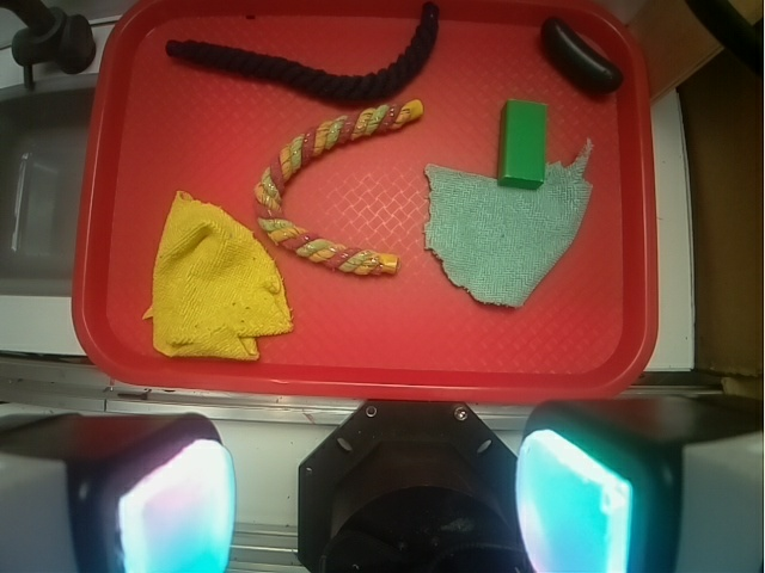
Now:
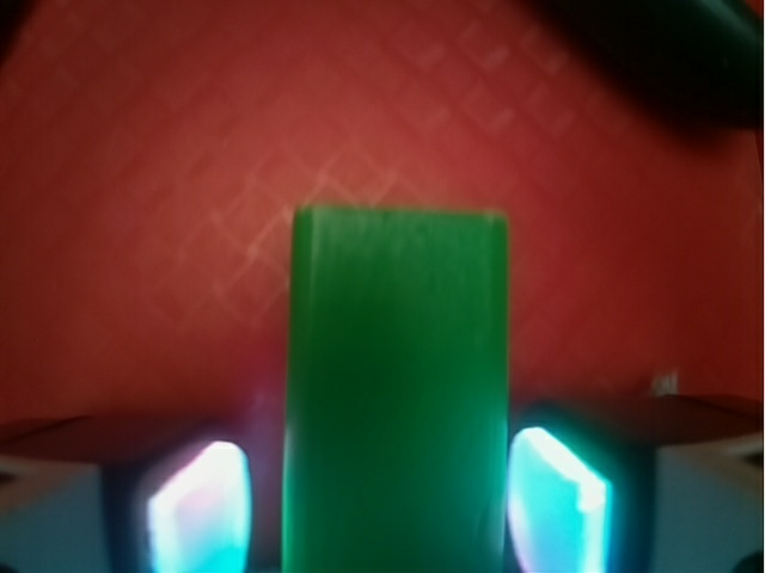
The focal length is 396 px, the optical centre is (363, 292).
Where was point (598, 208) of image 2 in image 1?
[570, 114]
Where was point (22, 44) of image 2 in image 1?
[439, 63]
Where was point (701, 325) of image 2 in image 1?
[598, 144]
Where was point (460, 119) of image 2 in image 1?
[538, 92]
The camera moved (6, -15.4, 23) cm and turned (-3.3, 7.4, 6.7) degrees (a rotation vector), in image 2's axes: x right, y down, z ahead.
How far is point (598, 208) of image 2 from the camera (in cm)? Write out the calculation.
Same point in image 1: (570, 114)
Lens distortion: too large to triangulate
Depth by eye ≈ 7.0 cm
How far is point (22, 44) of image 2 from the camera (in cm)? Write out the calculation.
Same point in image 1: (439, 63)
Lens distortion: too large to triangulate
Depth by eye ≈ 6.1 cm
